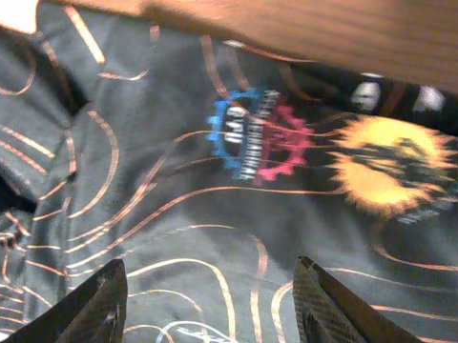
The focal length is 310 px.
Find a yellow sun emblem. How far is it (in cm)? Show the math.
Location: (392, 166)
Edges: (377, 212), (405, 122)
Size in pixels = √((405 − 377)² + (212 − 122)²) = 94 px
Physical size ≈ 3.3 cm
Distance from the camera = focal length × physical size / size in pixels = 310 × 3.3 / 94 = 10.9 cm
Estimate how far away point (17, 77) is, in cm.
13.7
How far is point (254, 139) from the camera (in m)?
0.12
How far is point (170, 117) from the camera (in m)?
0.13
